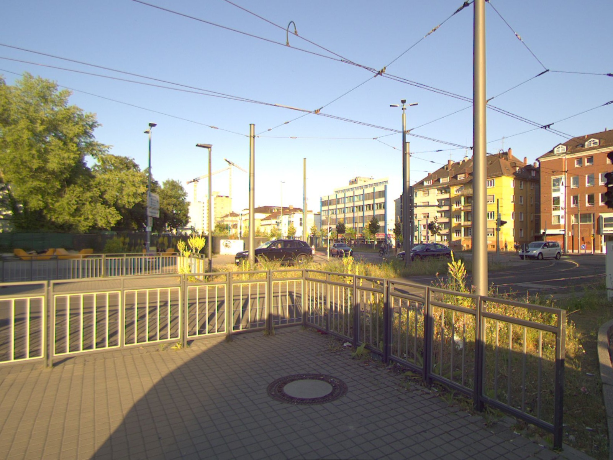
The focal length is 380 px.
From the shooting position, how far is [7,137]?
4582 cm

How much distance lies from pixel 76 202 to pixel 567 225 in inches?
3088

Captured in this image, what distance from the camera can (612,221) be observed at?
58.0m

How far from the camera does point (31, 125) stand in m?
46.1

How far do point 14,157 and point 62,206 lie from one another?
805cm

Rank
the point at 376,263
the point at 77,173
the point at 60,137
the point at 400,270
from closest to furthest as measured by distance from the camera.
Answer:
the point at 400,270 < the point at 376,263 < the point at 60,137 < the point at 77,173

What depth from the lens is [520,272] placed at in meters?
15.5

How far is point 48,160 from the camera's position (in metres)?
45.9

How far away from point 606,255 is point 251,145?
44.2 feet

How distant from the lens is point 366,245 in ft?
204

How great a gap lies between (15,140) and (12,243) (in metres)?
14.7

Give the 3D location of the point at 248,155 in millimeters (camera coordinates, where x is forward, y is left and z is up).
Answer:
(16871, 2507, 3148)

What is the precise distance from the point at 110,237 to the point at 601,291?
40089 millimetres

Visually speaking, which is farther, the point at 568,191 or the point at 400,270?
the point at 568,191

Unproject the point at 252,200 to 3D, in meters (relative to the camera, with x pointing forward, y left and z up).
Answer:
(16.89, 2.35, 1.25)

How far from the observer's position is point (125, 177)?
2128 inches

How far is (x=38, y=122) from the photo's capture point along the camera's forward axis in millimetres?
44653

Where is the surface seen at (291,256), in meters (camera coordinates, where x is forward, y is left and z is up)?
(19.65, 0.73, -1.33)

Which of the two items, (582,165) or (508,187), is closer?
(582,165)

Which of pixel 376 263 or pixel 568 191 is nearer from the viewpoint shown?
pixel 376 263

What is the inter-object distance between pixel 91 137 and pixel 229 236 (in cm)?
2457

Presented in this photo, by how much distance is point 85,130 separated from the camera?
2182 inches

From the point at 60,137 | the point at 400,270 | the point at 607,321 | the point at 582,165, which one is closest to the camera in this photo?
the point at 607,321
